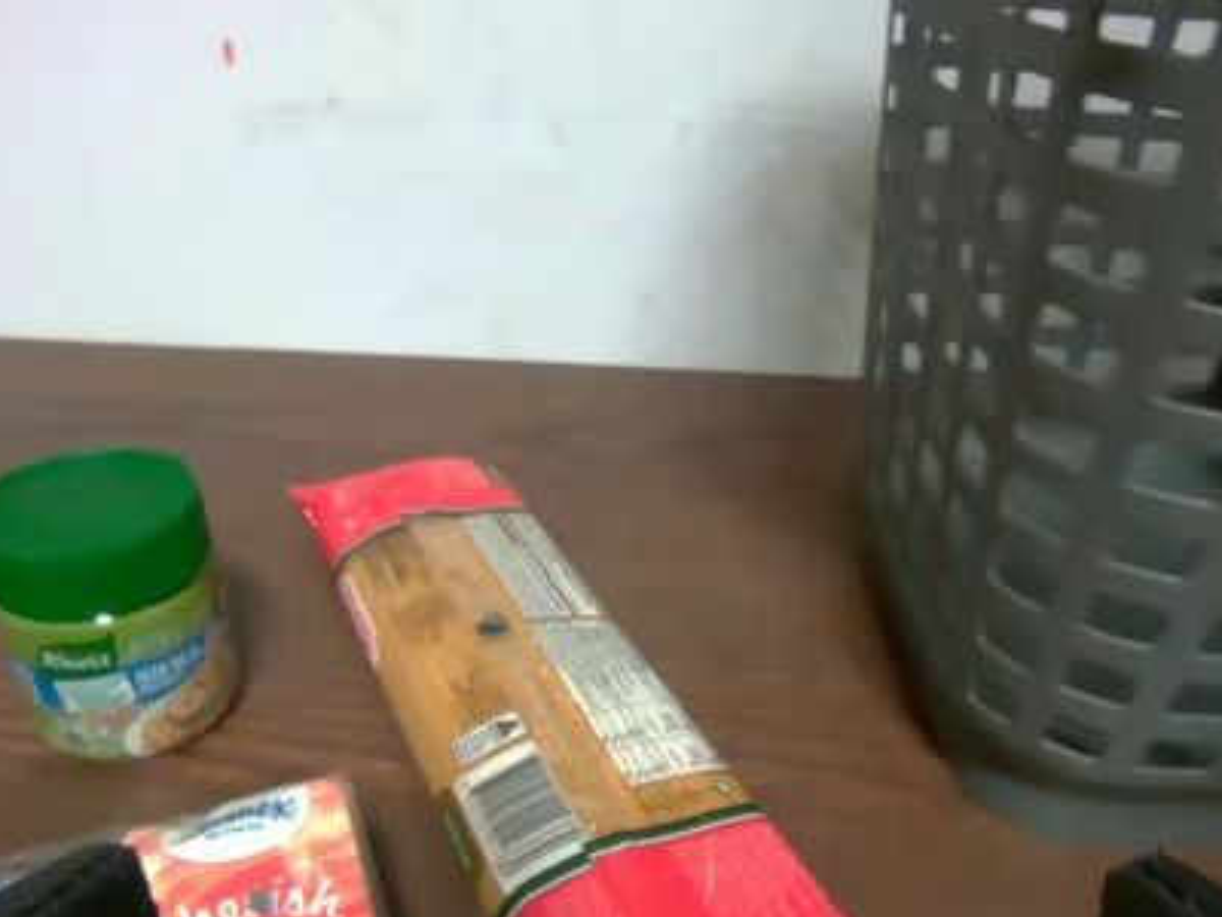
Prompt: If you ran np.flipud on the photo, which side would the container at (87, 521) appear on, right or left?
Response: Left.

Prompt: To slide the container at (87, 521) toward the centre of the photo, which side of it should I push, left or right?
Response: Left.

